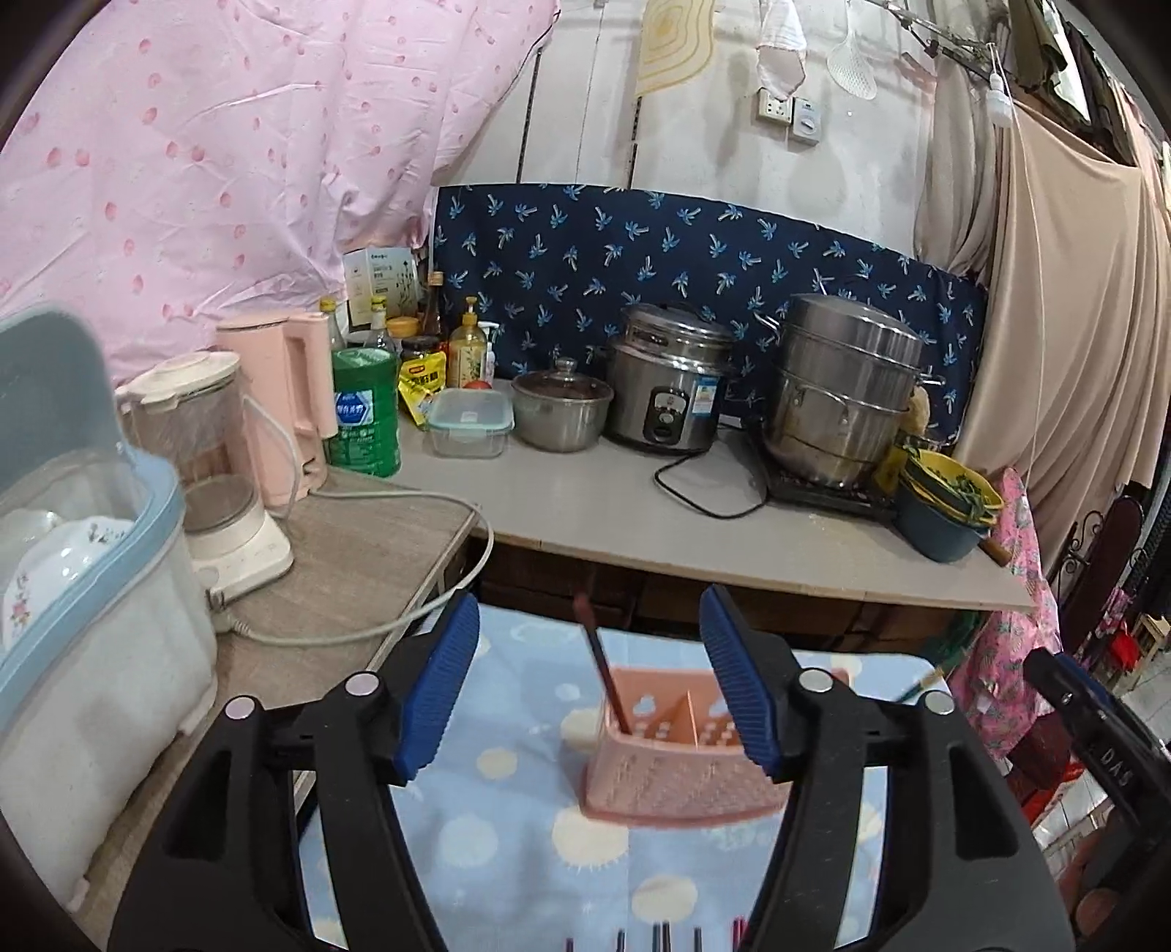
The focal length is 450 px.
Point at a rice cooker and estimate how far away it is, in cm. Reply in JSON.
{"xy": [668, 371], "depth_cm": 77.5}
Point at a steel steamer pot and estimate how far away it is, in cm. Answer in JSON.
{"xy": [847, 365], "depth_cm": 63.2}
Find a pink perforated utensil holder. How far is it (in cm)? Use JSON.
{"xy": [681, 771], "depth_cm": 24.2}
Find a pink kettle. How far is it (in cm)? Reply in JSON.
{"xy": [286, 371], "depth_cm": 44.3}
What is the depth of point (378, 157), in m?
0.658
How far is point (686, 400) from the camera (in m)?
0.793
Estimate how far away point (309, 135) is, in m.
0.465
